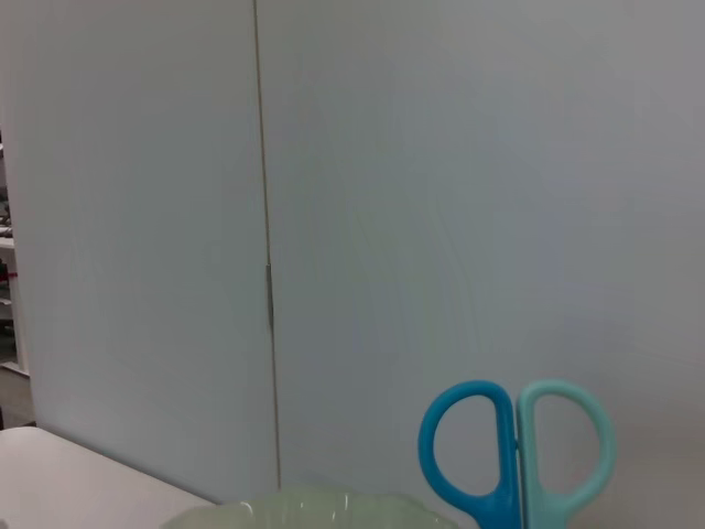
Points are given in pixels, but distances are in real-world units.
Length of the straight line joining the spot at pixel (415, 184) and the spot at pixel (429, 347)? 3.9 inches
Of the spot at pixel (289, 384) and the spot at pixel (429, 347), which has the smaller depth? the spot at pixel (429, 347)
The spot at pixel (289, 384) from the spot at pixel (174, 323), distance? 5.4 inches
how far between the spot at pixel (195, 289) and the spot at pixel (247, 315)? 2.5 inches
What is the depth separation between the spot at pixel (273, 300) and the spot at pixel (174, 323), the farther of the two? 3.2 inches
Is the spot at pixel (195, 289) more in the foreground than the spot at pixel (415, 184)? no
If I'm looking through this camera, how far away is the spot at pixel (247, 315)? 19.8 inches
